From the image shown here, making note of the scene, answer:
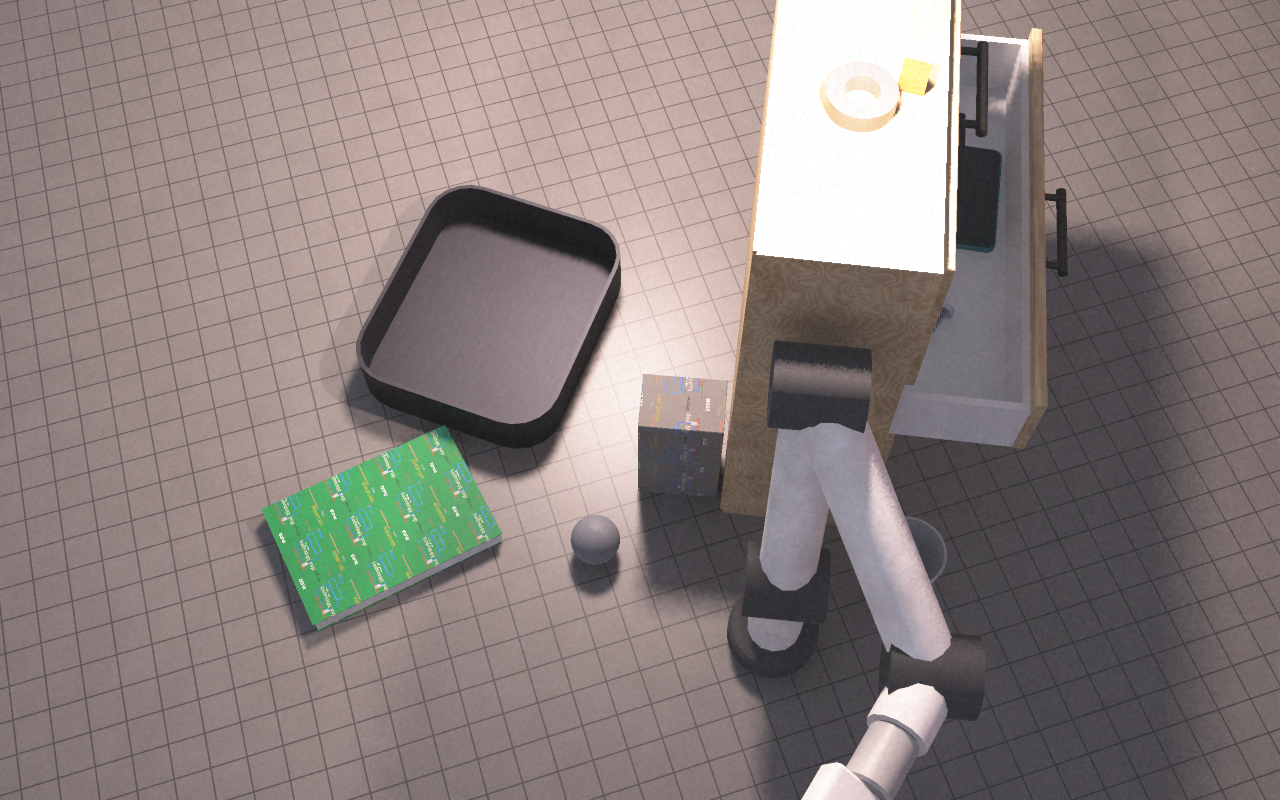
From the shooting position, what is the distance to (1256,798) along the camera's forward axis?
150.2cm

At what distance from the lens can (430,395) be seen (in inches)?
65.19

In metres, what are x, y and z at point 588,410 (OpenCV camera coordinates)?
(-0.063, 0.013, 1.721)

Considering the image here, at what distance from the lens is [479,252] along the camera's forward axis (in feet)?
5.991

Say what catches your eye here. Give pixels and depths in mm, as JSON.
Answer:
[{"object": "bin", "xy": [491, 316], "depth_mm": 1780}, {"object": "box", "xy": [681, 434], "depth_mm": 1527}]

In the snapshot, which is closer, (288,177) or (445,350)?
(445,350)

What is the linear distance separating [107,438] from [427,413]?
391mm

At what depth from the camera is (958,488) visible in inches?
65.84

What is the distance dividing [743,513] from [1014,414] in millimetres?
381

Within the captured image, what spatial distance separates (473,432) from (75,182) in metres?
0.674

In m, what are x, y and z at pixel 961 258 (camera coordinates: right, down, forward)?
(0.357, -0.157, 1.557)

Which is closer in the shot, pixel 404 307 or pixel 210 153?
pixel 404 307

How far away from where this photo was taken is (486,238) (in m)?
1.836

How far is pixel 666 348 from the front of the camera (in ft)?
5.782

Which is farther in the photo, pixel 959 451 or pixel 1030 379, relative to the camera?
pixel 959 451

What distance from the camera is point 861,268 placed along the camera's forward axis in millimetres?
1176

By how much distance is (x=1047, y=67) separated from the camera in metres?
1.977

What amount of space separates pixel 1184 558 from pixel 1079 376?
0.842 ft
